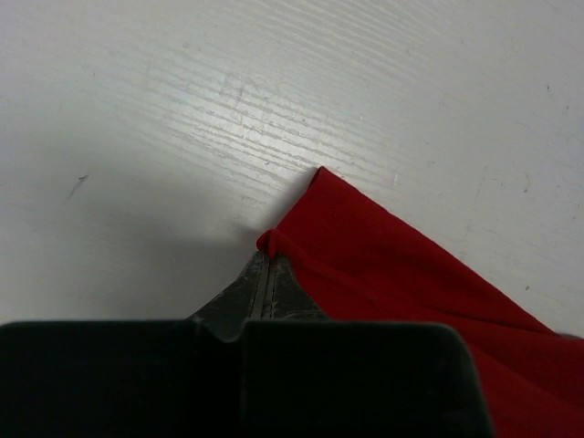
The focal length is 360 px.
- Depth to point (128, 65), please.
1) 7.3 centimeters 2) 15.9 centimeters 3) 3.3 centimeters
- 2) 15.9 centimeters
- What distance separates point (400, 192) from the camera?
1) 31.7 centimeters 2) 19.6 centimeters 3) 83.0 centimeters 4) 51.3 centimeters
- 2) 19.6 centimeters
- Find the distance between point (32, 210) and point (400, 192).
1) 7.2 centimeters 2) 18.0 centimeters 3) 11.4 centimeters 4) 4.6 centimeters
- 2) 18.0 centimeters
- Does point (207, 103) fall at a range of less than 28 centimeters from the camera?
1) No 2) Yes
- 2) Yes
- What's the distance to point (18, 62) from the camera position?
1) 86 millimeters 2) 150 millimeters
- 2) 150 millimeters
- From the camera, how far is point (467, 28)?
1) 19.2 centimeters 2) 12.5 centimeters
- 1) 19.2 centimeters
